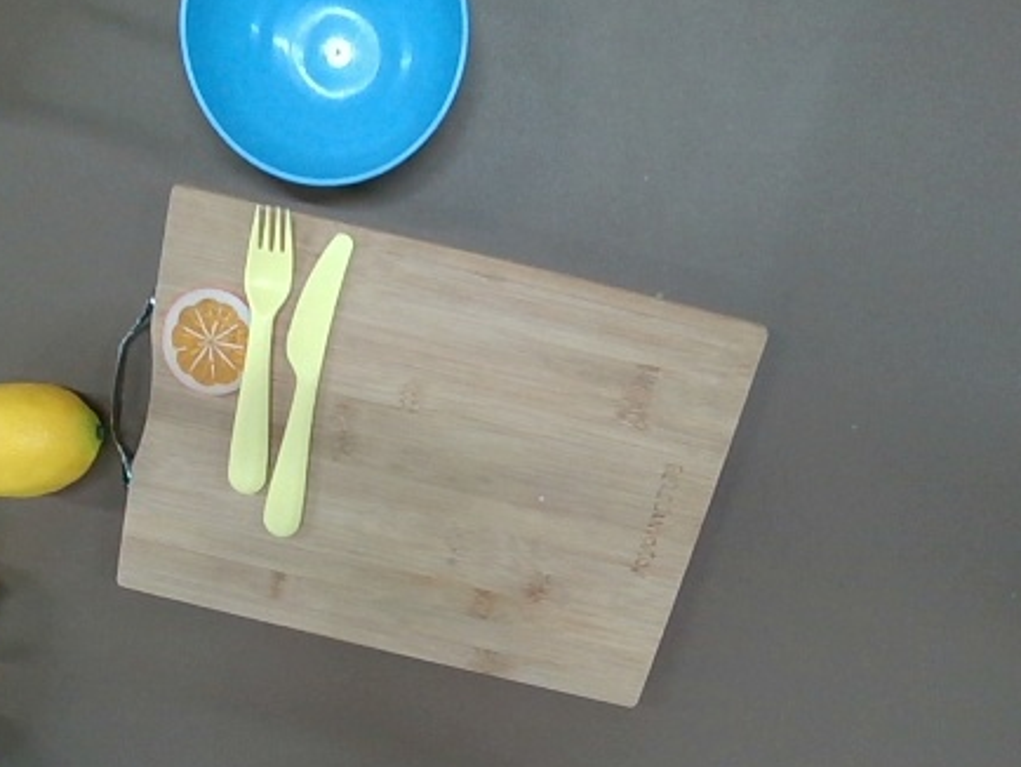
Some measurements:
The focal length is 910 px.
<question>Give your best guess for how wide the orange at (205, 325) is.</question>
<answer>About 4.6 centimetres.</answer>
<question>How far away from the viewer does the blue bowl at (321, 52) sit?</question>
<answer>About 46.0 centimetres.</answer>
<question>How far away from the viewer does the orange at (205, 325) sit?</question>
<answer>About 50.0 centimetres.</answer>
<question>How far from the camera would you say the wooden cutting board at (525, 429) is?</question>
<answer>About 51.1 centimetres.</answer>
